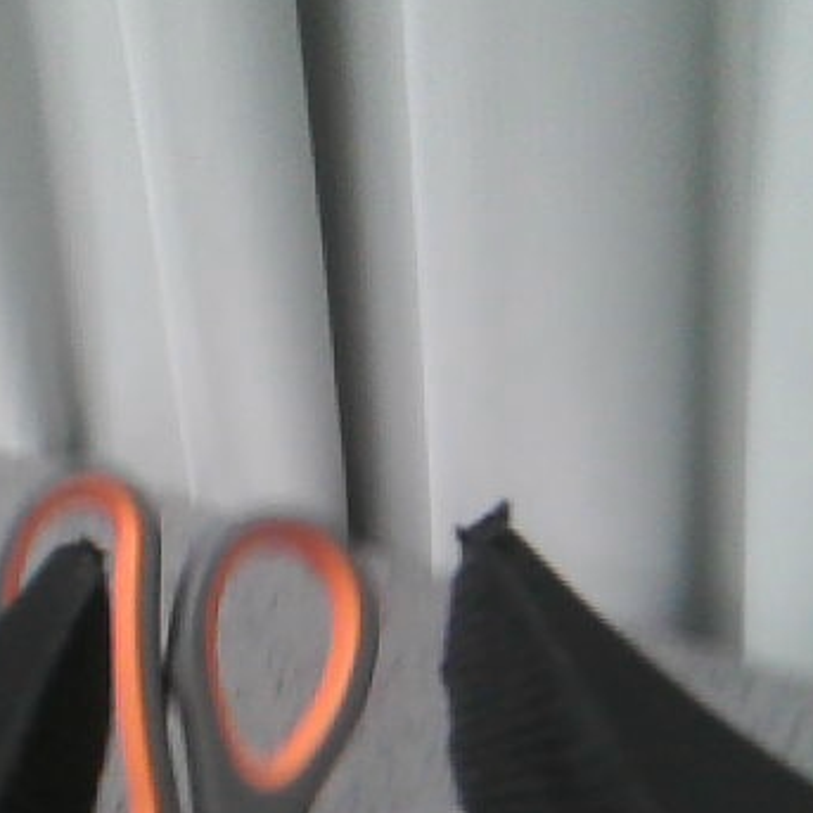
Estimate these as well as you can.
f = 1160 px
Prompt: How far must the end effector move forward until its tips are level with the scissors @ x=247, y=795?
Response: 0.058 metres from the fingertips.

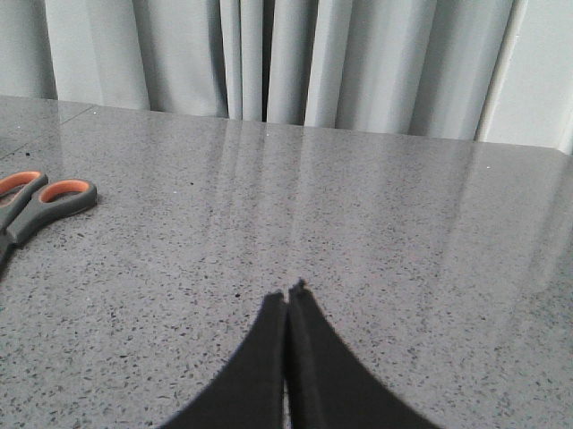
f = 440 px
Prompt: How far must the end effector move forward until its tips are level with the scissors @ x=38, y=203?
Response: 0.202 metres from the fingertips.

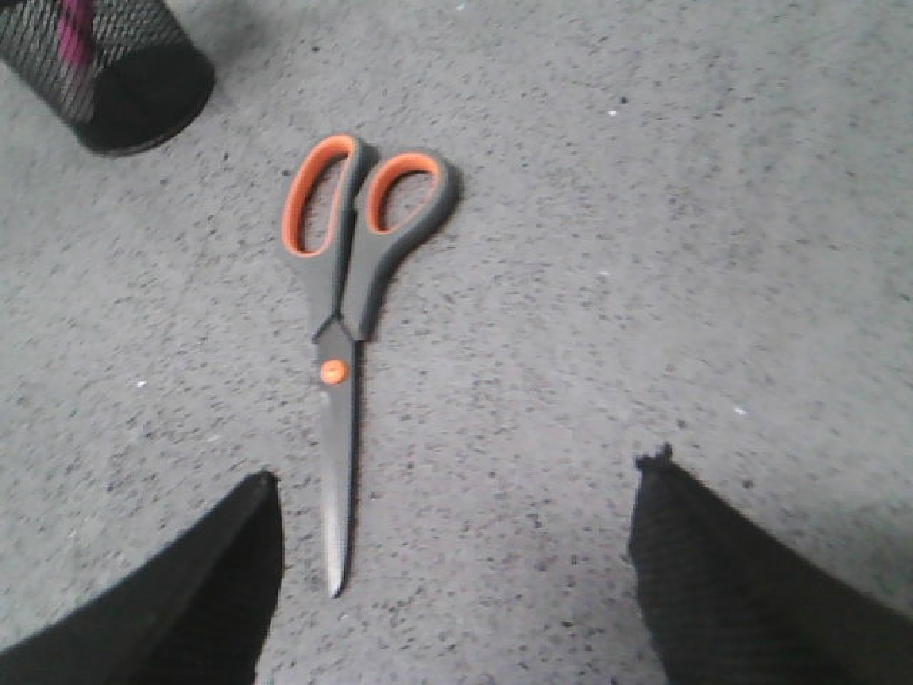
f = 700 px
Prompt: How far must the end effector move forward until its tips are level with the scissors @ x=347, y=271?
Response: 0.182 metres from the fingertips.

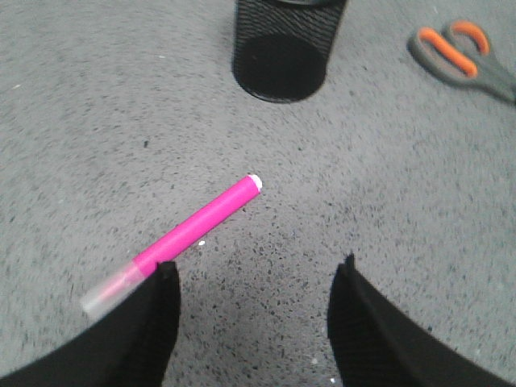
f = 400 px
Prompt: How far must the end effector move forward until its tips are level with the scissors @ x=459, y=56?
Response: 0.267 metres from the fingertips.

